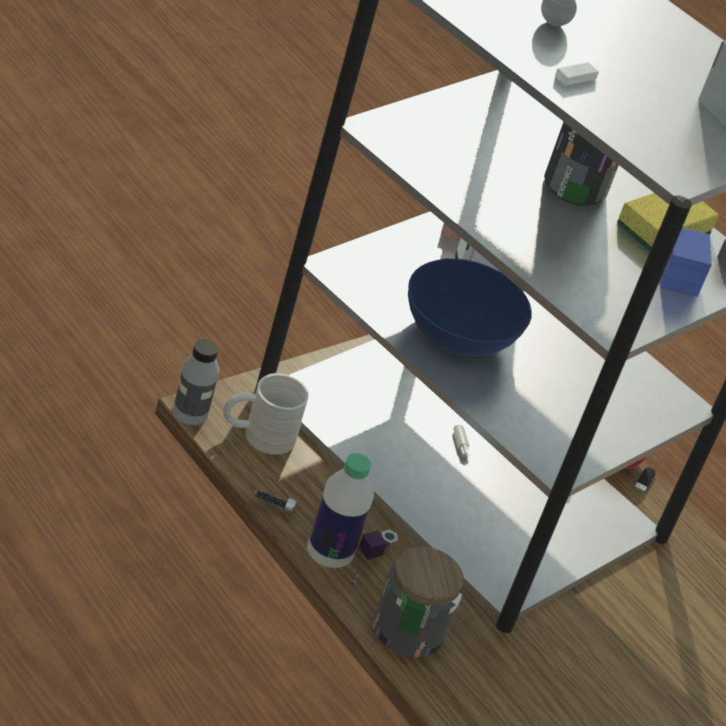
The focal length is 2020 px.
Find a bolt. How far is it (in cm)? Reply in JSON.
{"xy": [277, 501], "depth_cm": 246.5}
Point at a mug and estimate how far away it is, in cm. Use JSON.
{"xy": [272, 413], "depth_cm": 250.0}
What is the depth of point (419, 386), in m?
2.690
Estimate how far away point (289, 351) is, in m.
3.880
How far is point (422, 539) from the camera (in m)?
2.477
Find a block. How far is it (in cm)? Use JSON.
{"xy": [688, 263], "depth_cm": 223.1}
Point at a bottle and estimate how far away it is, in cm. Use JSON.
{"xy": [342, 513], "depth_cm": 236.2}
